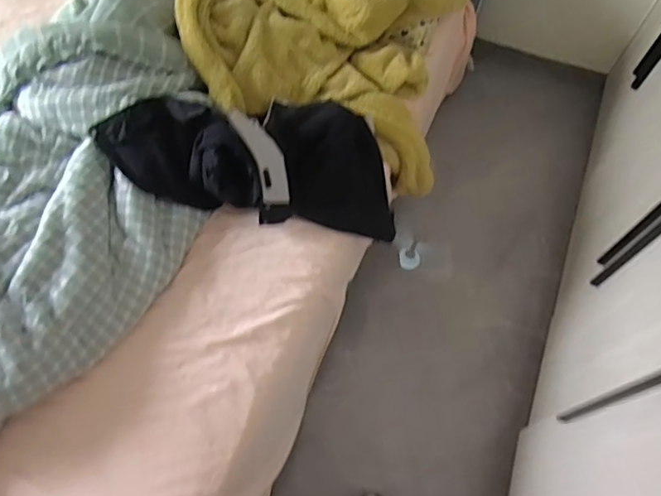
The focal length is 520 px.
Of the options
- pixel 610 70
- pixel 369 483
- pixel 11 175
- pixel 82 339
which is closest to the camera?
pixel 82 339

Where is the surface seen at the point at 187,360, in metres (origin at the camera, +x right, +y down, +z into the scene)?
(-0.303, 0.239, 1.090)

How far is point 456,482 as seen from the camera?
57.93 inches

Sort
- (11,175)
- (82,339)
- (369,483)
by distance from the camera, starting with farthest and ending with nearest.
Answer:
(369,483)
(11,175)
(82,339)

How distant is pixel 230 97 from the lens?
1.308 meters

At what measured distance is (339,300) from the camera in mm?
1394

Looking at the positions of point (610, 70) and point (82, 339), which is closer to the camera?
point (82, 339)

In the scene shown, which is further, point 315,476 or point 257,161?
point 315,476

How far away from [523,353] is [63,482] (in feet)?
4.307

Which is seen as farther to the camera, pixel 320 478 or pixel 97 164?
pixel 320 478

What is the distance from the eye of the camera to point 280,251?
123.3 centimetres

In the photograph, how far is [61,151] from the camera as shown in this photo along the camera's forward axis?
1.209m

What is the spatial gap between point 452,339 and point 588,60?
1086mm

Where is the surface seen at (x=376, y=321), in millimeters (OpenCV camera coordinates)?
(153, 249, 1776)

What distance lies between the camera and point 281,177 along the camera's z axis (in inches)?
45.66

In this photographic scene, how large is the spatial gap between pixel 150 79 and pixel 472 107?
114.3cm

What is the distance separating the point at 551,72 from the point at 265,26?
1.098 metres

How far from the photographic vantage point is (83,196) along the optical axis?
1137 mm

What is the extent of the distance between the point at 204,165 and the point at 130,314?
36.7 cm

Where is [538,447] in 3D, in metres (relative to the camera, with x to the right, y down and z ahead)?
(0.486, 0.468, 1.263)

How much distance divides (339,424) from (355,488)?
7.03 inches

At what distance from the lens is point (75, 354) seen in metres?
1.026

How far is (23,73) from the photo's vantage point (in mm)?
1188
